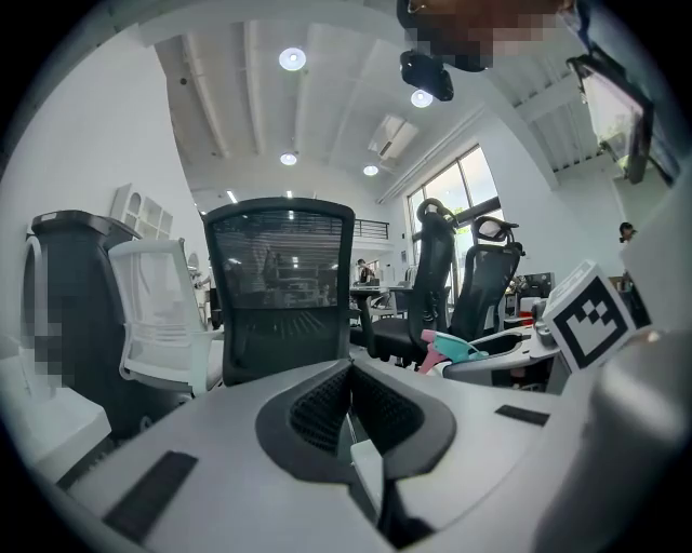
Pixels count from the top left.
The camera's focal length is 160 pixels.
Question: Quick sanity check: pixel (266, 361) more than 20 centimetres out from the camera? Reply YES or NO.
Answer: YES.

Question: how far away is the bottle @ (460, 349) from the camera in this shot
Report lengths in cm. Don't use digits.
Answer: Sixteen centimetres.

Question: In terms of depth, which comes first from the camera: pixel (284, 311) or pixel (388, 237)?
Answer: Pixel (284, 311).

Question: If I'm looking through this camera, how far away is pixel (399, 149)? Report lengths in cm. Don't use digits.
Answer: Three hundred ninety-five centimetres.

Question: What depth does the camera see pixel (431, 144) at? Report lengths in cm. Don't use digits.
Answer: Three hundred thirty-four centimetres.

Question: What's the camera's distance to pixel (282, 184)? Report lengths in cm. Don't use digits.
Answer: Four hundred ninety centimetres.

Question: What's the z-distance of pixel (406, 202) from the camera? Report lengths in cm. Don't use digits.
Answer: Five hundred thirty-nine centimetres.

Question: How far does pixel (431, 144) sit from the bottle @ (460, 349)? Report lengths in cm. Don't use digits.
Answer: Five hundred twenty-eight centimetres.

